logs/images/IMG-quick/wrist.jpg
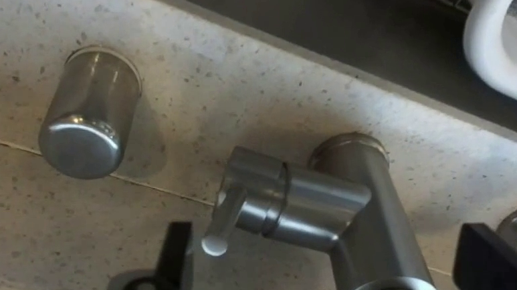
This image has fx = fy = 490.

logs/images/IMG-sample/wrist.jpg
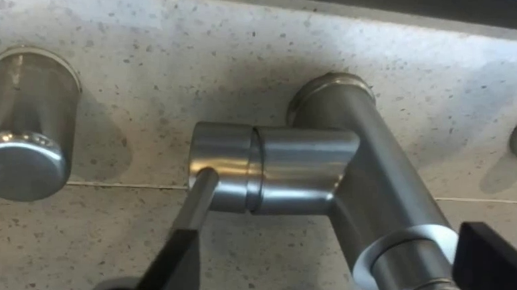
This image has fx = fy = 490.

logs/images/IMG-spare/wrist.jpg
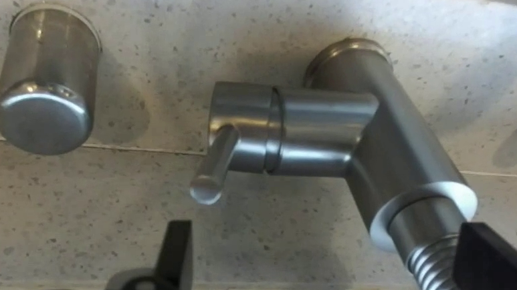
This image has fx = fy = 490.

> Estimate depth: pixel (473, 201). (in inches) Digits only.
8.5
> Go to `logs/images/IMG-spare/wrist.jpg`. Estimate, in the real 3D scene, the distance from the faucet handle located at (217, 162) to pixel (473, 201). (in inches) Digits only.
4.4
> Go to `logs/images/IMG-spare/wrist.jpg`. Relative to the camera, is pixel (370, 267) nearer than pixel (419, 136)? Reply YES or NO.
NO
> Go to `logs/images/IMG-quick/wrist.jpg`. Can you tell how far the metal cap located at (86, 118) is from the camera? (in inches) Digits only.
9.2
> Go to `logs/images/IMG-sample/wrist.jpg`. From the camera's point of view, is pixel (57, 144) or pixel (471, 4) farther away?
pixel (471, 4)
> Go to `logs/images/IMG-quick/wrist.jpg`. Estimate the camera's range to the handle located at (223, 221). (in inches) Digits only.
8.5
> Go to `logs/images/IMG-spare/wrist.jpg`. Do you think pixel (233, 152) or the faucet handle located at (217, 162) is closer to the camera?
faucet handle located at (217, 162)
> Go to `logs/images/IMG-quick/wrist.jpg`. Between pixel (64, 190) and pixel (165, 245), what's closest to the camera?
pixel (165, 245)
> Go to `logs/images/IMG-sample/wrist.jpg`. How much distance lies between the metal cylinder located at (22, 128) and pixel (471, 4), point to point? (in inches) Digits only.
11.0
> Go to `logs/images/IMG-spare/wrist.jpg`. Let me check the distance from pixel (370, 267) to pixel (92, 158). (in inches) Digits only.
7.0
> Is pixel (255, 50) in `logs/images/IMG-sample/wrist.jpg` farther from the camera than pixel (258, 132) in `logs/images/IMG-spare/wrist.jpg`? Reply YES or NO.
YES
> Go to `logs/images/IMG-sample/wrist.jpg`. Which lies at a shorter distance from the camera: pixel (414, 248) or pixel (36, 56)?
pixel (414, 248)
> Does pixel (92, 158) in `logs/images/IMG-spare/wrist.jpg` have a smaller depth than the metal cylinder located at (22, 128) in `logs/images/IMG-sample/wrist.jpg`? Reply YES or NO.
NO
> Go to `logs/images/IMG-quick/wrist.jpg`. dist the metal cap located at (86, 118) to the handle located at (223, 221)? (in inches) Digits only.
3.3
